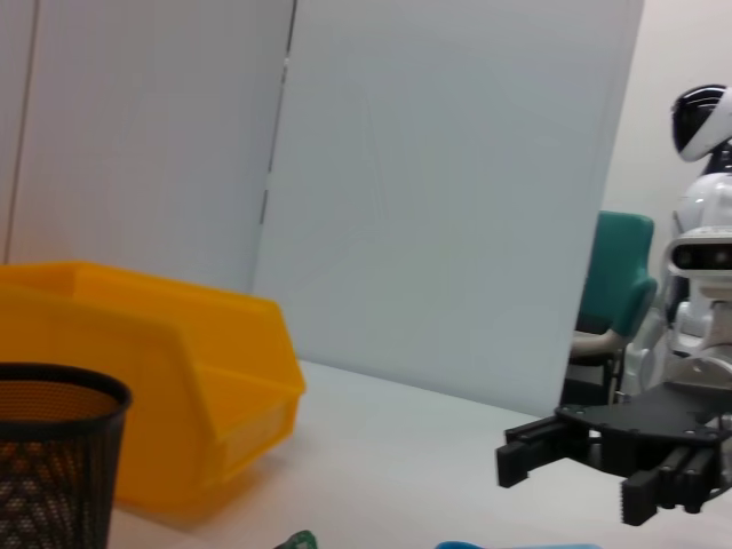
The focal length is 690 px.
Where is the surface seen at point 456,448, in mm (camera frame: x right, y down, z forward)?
(90, 157, 636)

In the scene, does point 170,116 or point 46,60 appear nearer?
point 46,60

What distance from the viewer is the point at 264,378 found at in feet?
1.738

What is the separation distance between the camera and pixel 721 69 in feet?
7.399

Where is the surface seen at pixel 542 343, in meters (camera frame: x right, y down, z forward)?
(0.211, 0.076, 0.798)

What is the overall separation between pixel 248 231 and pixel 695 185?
147.0 cm

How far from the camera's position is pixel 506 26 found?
782mm

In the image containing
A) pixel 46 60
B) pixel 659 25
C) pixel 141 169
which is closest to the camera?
pixel 46 60

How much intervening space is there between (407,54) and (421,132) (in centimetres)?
9.1

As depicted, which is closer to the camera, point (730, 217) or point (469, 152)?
point (469, 152)

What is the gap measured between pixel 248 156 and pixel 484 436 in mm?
415

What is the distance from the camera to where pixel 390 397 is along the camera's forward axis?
30.24 inches

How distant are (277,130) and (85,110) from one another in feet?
1.104

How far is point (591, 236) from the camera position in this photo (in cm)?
77.5

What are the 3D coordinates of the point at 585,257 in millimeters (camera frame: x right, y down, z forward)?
(252, -21, 779)

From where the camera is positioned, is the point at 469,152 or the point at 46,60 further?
the point at 469,152

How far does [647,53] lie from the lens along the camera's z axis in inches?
91.06

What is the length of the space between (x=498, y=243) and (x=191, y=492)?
19.60 inches

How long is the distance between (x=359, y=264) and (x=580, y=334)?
3.116 ft

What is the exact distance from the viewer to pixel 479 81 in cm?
79.4

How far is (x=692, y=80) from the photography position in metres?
2.281

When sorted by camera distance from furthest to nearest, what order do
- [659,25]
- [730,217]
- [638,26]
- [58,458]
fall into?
[659,25] > [730,217] > [638,26] > [58,458]

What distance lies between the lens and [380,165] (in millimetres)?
833
